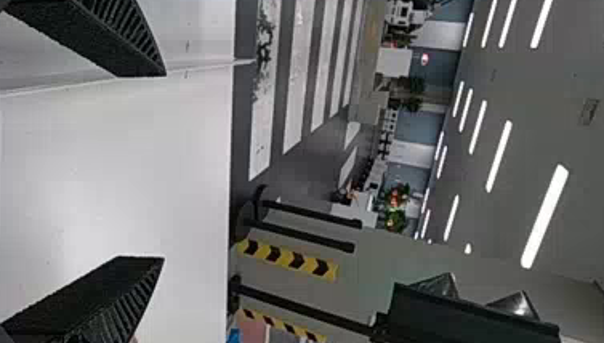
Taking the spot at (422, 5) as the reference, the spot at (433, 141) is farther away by 5.53 meters.
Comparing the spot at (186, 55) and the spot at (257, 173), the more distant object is the spot at (257, 173).
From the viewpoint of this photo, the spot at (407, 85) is 13.91 meters away.
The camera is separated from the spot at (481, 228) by 6.11 meters.
